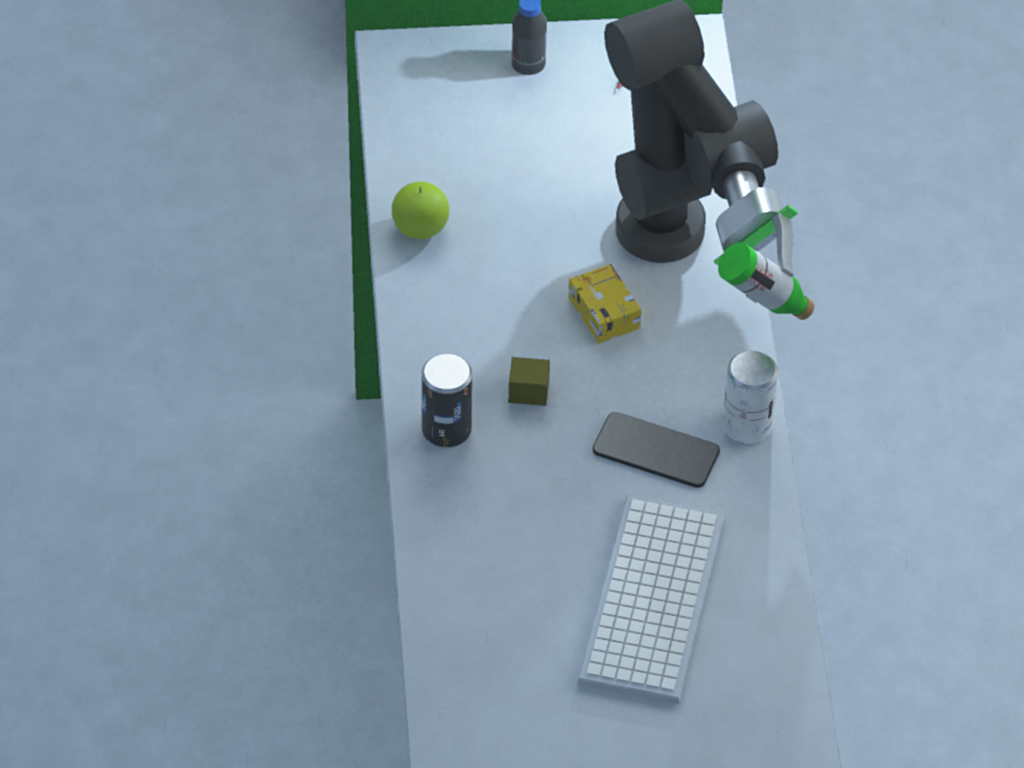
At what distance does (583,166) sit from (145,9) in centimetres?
169.6

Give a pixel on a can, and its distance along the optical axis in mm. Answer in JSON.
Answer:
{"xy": [750, 397], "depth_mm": 5065}

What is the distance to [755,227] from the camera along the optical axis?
5.111 meters

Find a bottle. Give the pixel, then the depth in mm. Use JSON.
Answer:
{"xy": [764, 281], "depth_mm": 5018}

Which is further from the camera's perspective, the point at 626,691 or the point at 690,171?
the point at 690,171

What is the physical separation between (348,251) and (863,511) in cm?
99.8

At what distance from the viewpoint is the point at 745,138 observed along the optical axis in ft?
17.037

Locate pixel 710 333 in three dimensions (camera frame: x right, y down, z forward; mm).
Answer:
(268, -68, 5267)

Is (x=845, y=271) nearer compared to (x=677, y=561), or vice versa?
(x=677, y=561)

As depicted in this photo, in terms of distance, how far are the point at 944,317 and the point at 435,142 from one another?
133.7 cm

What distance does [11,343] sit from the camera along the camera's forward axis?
6441mm

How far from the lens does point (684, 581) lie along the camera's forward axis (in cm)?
498.2

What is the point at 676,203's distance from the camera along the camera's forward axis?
5.275 metres

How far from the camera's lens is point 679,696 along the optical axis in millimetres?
4874

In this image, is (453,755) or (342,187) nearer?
(453,755)

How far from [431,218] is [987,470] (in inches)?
53.91

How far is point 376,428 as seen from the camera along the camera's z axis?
249.55 inches

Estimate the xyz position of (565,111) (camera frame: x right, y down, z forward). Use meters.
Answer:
(0.076, -0.386, 5.522)

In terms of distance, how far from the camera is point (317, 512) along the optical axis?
6228 mm
